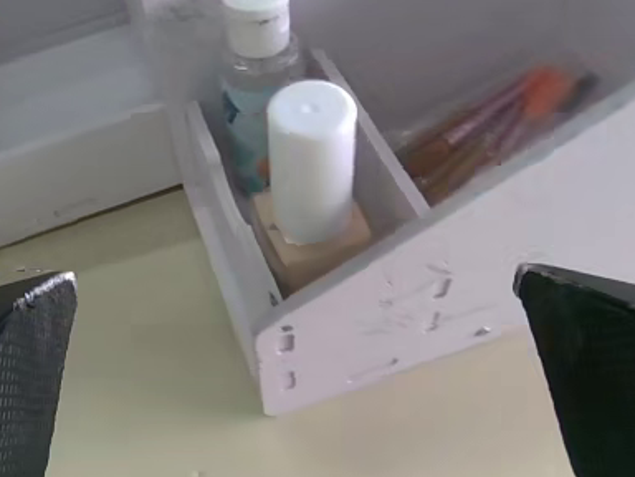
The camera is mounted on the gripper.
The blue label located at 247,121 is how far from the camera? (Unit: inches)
The camera is 9.6 in from the blue label located at 247,121.
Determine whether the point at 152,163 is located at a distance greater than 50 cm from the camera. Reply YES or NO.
NO
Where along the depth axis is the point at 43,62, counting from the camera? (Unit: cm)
It's roughly 35.0 cm from the lens.
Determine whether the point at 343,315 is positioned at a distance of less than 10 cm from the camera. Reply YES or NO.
NO
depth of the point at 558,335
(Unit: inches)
Roughly 3.8 in from the viewpoint.
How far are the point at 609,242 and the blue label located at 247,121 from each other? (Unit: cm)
Somewhere around 13.4 cm.
